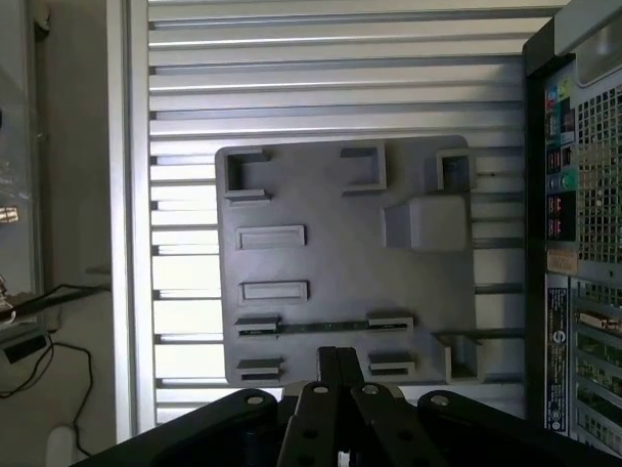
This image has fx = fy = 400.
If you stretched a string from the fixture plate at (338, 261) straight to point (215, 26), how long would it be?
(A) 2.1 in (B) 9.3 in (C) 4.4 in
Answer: B
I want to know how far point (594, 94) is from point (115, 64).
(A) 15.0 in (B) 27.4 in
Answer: A
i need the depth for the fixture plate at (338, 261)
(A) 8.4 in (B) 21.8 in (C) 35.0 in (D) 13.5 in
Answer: D
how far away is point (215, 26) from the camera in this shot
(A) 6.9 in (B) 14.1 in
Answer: B
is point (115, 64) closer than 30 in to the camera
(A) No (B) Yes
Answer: B
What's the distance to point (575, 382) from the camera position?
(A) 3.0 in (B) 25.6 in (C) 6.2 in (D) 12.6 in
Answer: D
